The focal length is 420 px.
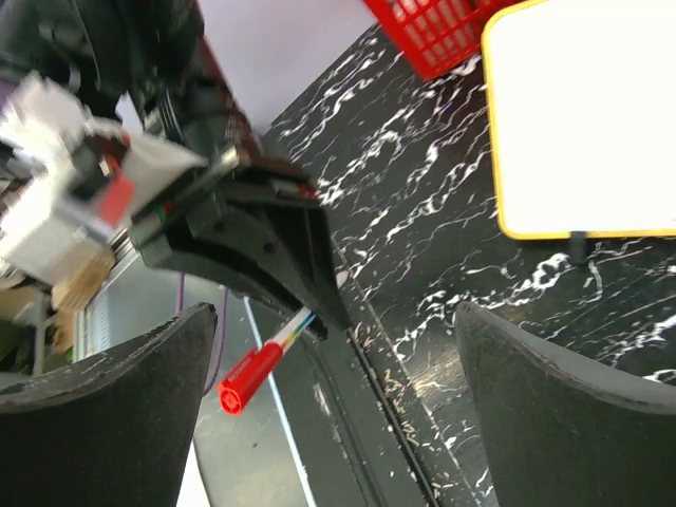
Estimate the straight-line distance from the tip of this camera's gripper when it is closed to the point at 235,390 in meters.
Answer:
0.059

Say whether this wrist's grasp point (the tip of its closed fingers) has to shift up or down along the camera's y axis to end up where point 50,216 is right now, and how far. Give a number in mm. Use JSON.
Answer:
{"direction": "up", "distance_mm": 33}

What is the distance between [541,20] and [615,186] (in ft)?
0.512

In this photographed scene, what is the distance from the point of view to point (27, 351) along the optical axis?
2.453 meters

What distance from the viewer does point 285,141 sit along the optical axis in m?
0.727

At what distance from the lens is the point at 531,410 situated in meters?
0.090

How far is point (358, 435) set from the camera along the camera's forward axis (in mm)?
452

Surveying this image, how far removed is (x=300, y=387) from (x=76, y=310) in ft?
2.152

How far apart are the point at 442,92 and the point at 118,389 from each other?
0.578 meters

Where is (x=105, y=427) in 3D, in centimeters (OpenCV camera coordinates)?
(-4.4, 3.1, 7.6)

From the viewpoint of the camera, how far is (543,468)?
3.37 inches

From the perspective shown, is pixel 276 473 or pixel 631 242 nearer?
pixel 631 242

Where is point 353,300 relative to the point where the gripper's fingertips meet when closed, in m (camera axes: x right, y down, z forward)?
(0.016, 0.034, 0.376)

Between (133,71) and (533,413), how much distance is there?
8.73 inches

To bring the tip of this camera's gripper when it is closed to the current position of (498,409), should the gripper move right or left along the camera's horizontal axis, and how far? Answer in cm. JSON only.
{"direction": "right", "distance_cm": 4.3}

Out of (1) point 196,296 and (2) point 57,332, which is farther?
(2) point 57,332

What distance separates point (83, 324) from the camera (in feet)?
2.934

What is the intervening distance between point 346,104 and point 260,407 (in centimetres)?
47.9

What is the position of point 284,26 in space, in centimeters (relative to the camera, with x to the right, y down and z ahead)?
(-9.6, -38.8, 68.9)

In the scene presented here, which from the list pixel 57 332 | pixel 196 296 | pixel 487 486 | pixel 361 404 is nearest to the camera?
pixel 487 486

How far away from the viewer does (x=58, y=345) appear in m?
2.425

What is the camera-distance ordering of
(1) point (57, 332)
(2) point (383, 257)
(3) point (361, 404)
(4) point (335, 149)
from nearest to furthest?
(3) point (361, 404) → (2) point (383, 257) → (4) point (335, 149) → (1) point (57, 332)

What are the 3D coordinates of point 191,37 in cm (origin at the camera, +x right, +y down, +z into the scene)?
(-7.4, -10.8, 20.1)

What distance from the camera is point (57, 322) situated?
8.139 feet

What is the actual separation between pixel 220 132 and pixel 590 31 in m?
0.315

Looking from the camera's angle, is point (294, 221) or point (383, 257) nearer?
point (294, 221)

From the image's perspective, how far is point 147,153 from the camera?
0.165 meters
